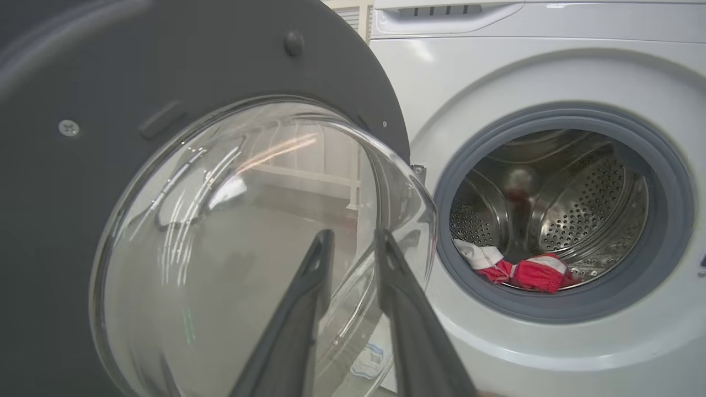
[INFO] point <547, 237> z-depth: 72.0 cm
[INFO] point <547, 31> camera distance: 31.1 cm
[INFO] straight-line distance point <547, 237> to point <490, 353>: 41.7 cm
[INFO] lens-to-point <459, 43> distance: 35.3 cm
[INFO] excess range of point <570, 227> relative to point <629, 114>: 37.8 cm
[INFO] distance from camera to point <490, 353>: 47.8 cm
[INFO] Euclidean distance point <629, 114> to point <570, 227>: 47.0 cm
[INFO] measured distance point <588, 301> to point <547, 31>: 39.6 cm
